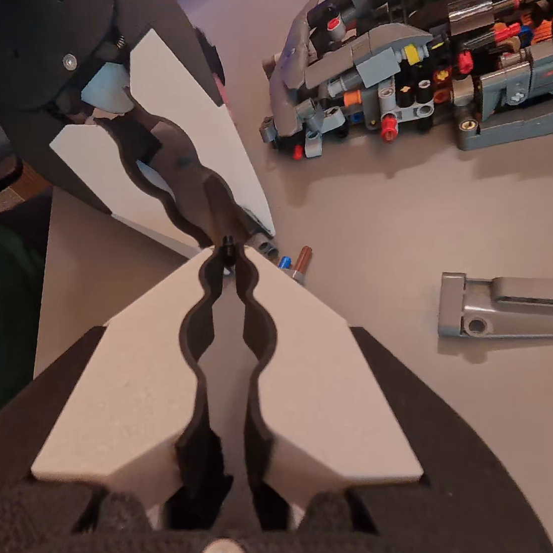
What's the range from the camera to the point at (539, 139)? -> It's about 7.7 inches away.
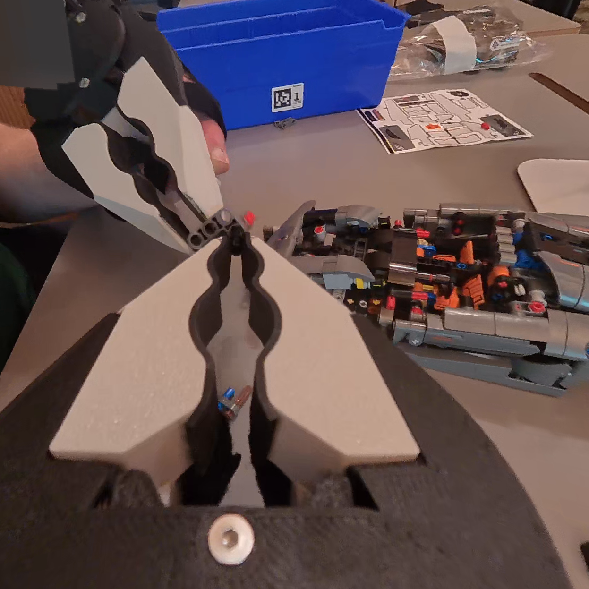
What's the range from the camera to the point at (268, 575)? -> It's about 1.9 inches away.
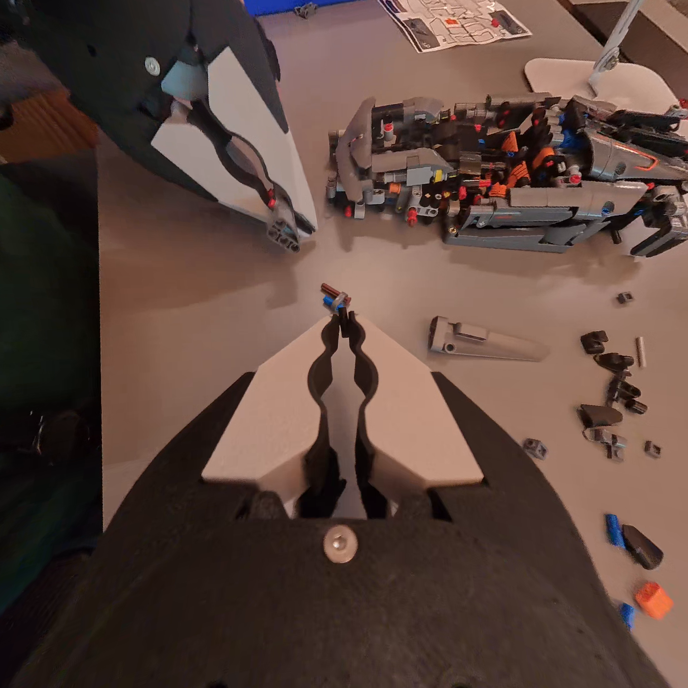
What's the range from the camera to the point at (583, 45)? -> It's about 14.2 inches away.
